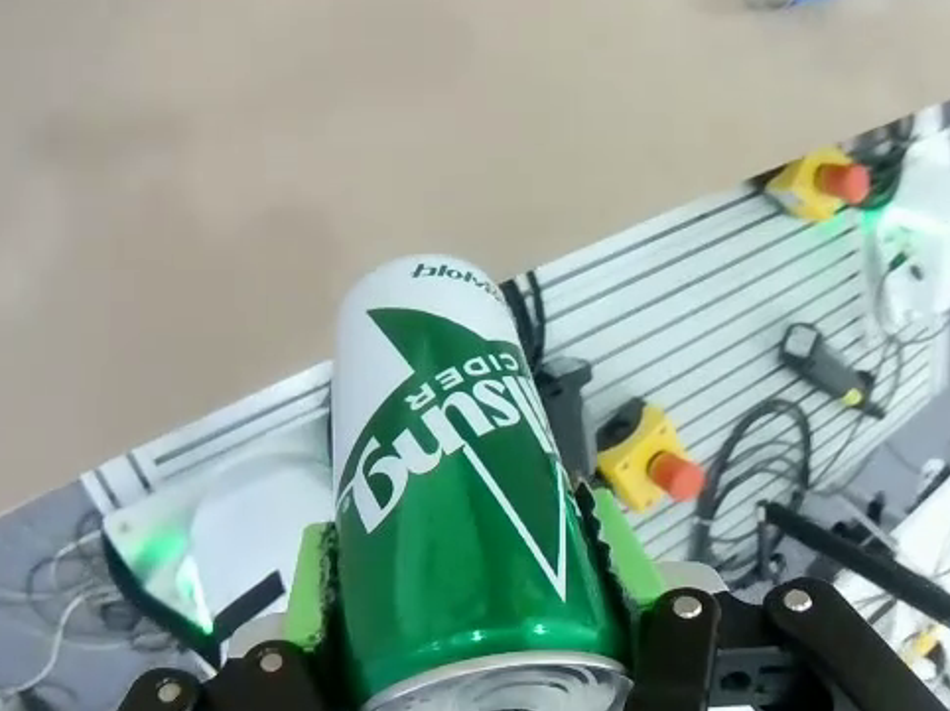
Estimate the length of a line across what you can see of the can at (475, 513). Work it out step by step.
Physical size ≈ 4.7 cm
Edges: (337, 528), (574, 504)
Apparent size = √((574 − 337)² + (528 − 504)²) = 238 px
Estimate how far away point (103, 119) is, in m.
0.304
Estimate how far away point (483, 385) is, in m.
0.153
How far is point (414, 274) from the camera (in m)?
0.191
